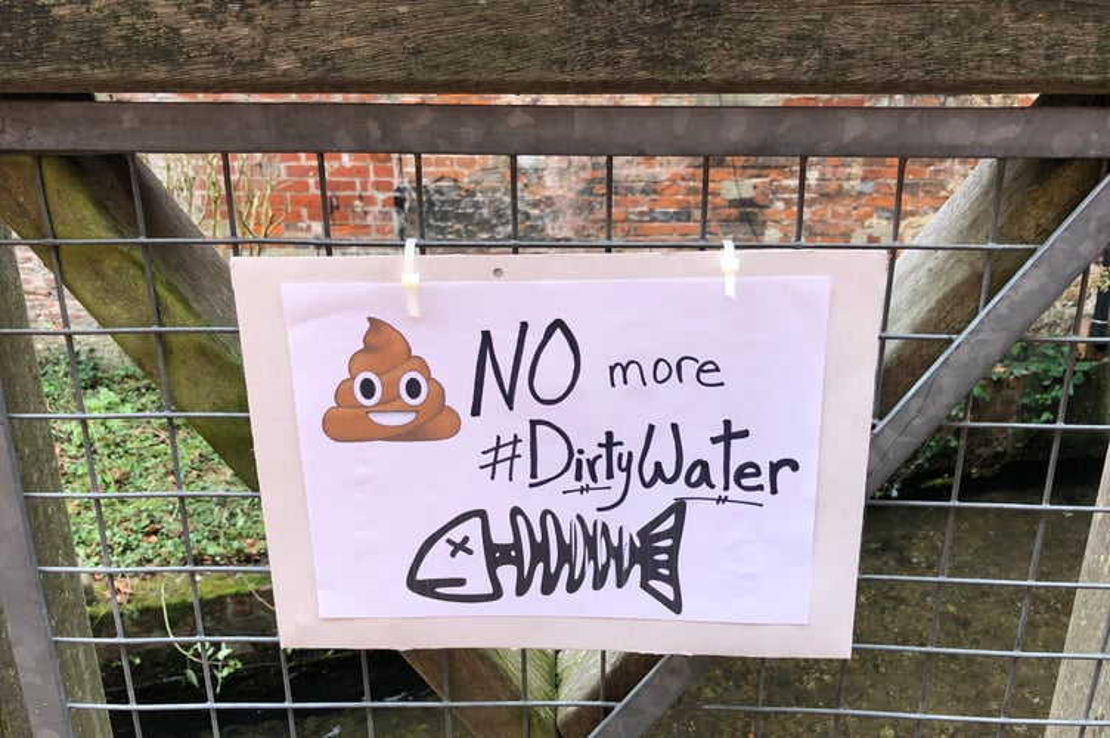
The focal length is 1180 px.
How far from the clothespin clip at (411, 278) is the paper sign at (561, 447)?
Estimated: 17.1 centimeters.

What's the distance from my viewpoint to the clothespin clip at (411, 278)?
The clothespin clip at (411, 278) sits about 85.1 centimeters away.

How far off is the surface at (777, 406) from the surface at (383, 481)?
About 30.4 centimeters apart.

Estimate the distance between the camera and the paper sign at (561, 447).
Approximately 89.0 centimeters.

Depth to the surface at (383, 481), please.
90.4 centimeters.

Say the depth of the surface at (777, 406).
87.6 centimeters.

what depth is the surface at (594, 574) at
I'd estimate 91.9 centimeters.

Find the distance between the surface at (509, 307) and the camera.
I'd say 85.9 centimeters.

